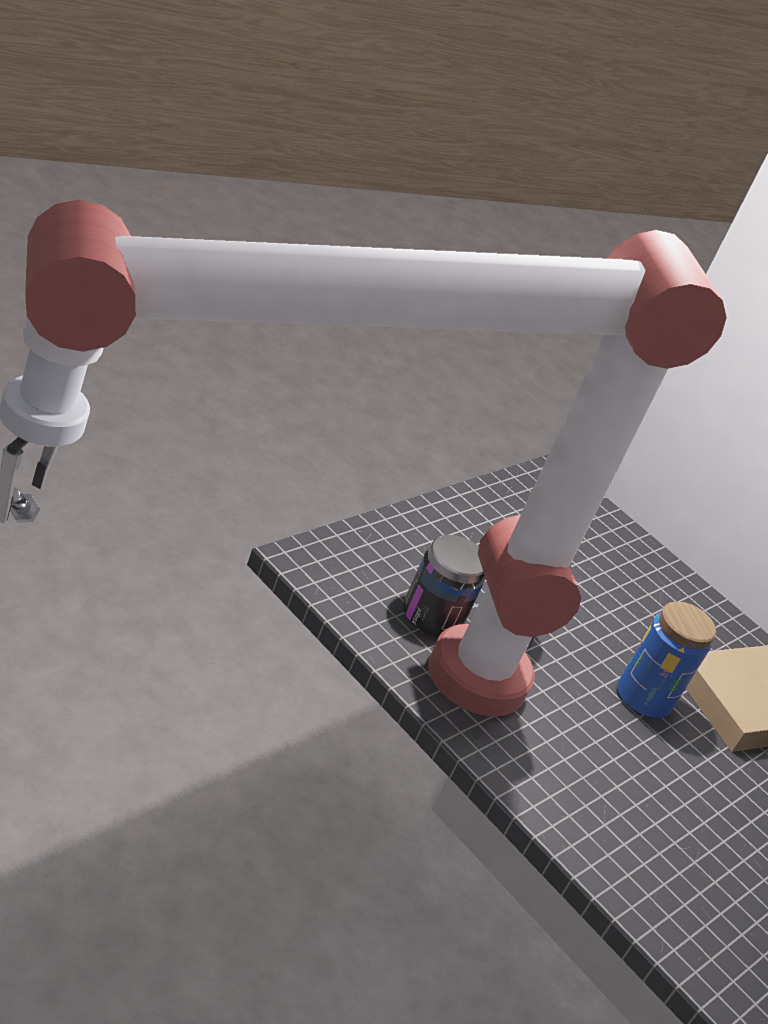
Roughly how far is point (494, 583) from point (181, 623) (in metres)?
1.545

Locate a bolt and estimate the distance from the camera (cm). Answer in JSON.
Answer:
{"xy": [24, 507], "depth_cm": 132.9}

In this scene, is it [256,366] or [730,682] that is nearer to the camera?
[730,682]

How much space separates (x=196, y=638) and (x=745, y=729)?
150.3 cm

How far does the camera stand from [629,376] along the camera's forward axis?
1.322 m

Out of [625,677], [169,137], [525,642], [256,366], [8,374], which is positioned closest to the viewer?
[525,642]

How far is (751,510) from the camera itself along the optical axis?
2.077 m

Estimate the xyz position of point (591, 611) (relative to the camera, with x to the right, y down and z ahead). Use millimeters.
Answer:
(263, 126, 1777)

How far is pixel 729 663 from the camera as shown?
1.725 meters

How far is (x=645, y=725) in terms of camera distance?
1.637 meters

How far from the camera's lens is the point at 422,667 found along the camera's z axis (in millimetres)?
1593

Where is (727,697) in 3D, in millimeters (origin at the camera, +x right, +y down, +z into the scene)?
(409, 221, 1671)

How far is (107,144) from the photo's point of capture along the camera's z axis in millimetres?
4384

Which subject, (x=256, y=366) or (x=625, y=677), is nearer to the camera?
(x=625, y=677)

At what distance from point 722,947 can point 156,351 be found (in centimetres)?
261.5

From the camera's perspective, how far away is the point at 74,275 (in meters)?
1.136

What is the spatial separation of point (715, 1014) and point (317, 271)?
2.597ft

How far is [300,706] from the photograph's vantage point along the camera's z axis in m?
2.844
